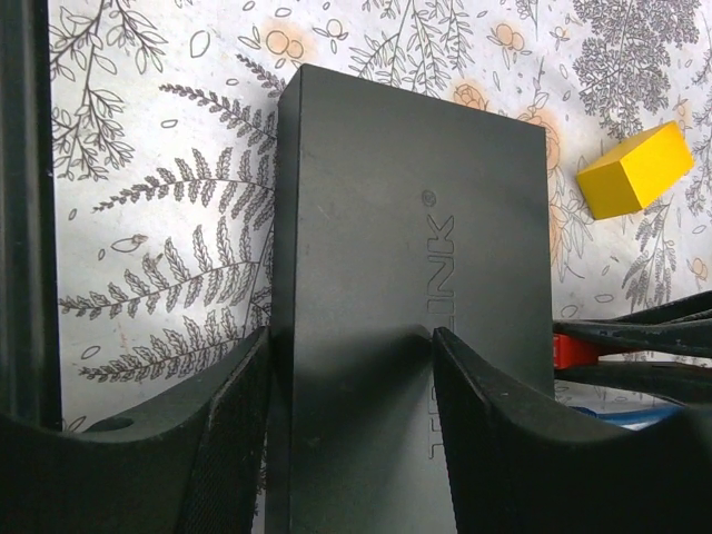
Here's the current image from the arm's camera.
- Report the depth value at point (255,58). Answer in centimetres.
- 16.4 cm.
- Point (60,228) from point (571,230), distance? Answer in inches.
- 7.9 in.
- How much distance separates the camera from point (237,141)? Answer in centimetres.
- 15.8 cm.
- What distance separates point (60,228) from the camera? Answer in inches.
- 5.3 in.
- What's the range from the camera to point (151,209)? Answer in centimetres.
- 14.4 cm.
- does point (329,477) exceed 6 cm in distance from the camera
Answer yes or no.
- Yes.
